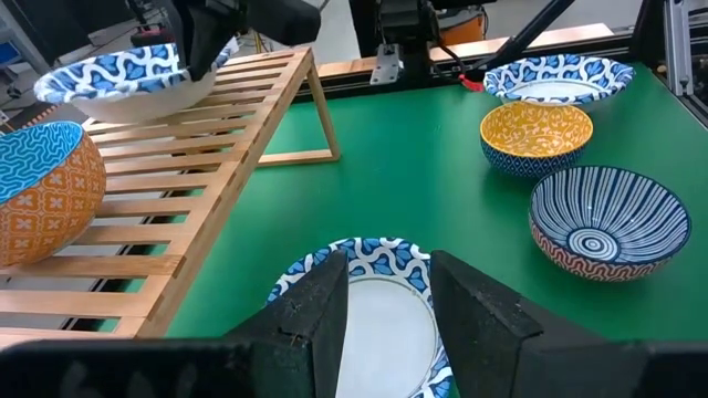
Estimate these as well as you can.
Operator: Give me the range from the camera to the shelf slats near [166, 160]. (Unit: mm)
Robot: 309 millimeters
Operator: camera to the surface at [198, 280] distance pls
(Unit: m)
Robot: 0.429 meters
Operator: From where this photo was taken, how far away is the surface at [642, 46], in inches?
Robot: 22.3 inches
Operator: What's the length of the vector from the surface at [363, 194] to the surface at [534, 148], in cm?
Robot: 22.9 centimeters
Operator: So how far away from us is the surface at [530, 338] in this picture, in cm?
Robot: 5.8 centimeters
